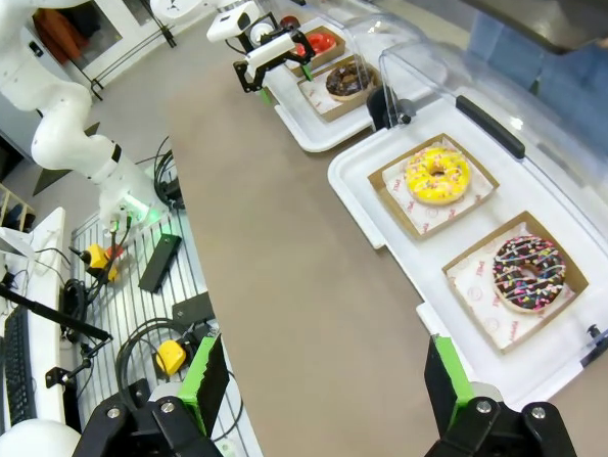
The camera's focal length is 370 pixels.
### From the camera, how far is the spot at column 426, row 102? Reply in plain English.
Its depth is about 22.9 inches.

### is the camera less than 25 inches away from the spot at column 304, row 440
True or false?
true

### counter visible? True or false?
true

